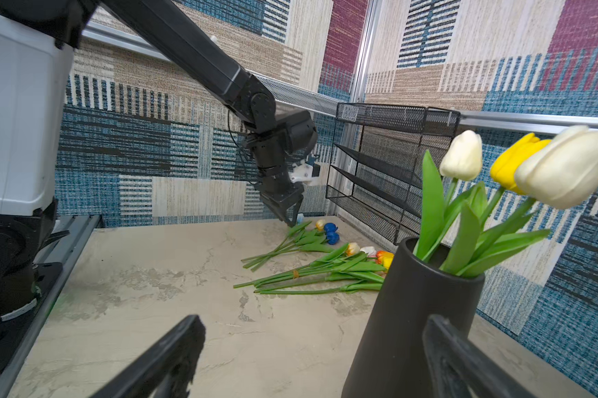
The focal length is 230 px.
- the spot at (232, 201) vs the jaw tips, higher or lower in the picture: higher
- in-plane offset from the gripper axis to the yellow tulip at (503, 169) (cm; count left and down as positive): -16, -2
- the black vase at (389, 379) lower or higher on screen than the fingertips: lower
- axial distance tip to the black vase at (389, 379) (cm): 6
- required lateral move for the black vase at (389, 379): right
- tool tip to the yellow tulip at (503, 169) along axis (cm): 12
